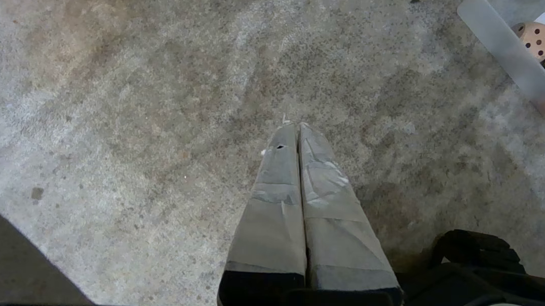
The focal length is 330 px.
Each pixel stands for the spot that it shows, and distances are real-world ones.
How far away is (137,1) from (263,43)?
204mm

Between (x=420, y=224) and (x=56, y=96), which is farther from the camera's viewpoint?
(x=420, y=224)

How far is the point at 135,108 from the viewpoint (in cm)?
51.5

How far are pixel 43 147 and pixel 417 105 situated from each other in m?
0.61

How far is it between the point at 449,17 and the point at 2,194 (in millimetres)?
774

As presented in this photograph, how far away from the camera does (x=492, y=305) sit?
0.31 m

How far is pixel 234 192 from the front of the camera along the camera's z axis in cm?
54.0

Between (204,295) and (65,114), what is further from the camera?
(204,295)

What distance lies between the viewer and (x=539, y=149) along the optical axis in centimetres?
54.9

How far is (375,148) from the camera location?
0.54 meters

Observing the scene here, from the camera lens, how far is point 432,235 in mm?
564

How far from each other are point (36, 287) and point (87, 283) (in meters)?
0.09

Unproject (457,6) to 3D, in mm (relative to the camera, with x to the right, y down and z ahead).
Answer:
(287, -229, 513)

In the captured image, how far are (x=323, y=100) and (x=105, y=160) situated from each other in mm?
365

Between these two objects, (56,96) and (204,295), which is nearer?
(56,96)

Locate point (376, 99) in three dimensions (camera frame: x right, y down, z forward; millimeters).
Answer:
(166, -86, 528)

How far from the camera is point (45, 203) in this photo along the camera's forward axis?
0.53 metres

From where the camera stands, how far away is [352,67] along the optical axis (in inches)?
20.45

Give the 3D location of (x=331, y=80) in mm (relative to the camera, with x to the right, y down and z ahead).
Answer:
(92, -115, 521)

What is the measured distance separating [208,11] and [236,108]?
0.505ft

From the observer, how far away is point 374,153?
21.25 inches
